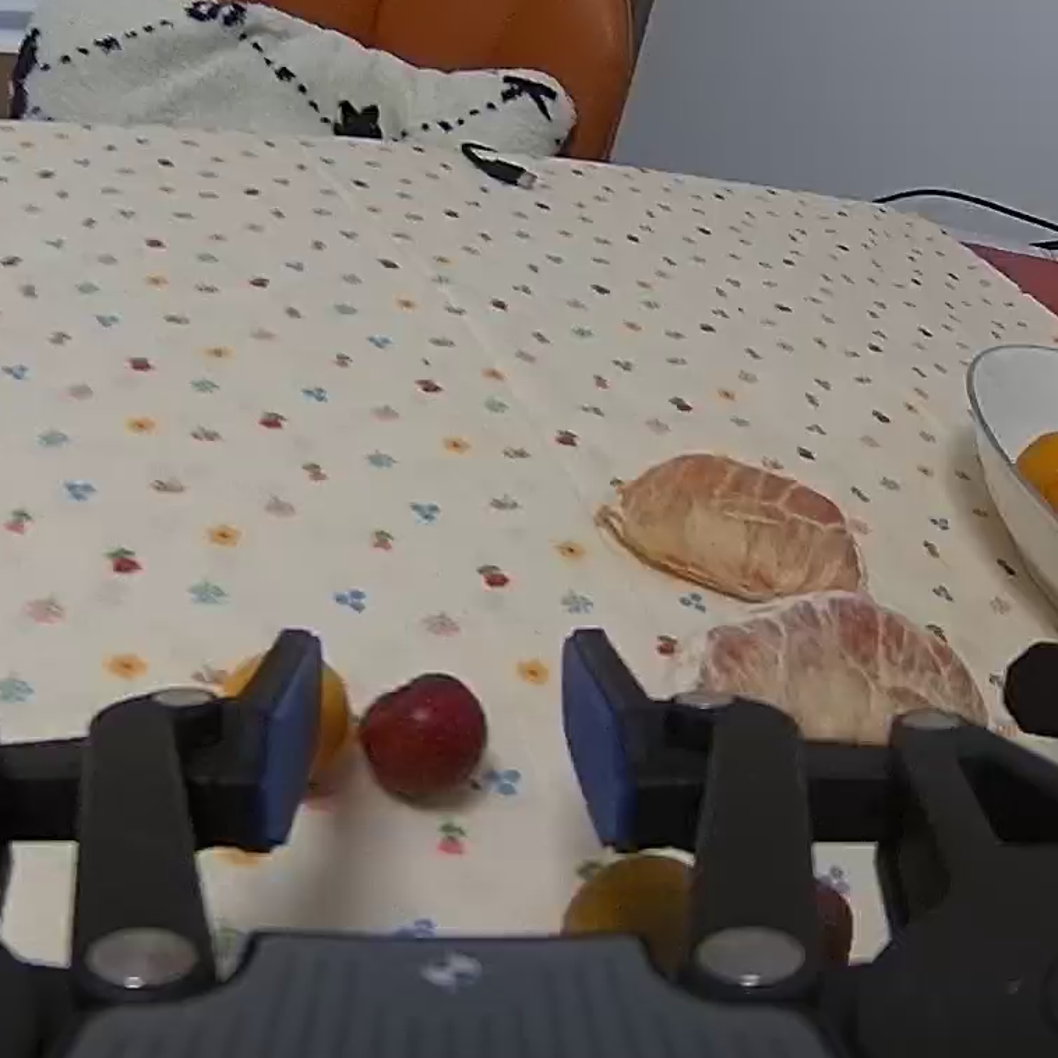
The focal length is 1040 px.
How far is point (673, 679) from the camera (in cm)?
23.6
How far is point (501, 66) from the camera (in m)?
0.92
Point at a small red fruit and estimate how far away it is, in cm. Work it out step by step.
Location: (425, 732)
Edge pixels: (370, 767), (481, 711)
Size in the image = √((481 − 370)² + (767 − 711)²) = 124 px
True size ≈ 2.3 cm
Depth = focal length × true size / size in the image = 1040 × 2.3 / 124 = 19.3 cm
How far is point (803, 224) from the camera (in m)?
0.57
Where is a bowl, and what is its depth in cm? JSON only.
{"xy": [1029, 391], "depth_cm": 36.4}
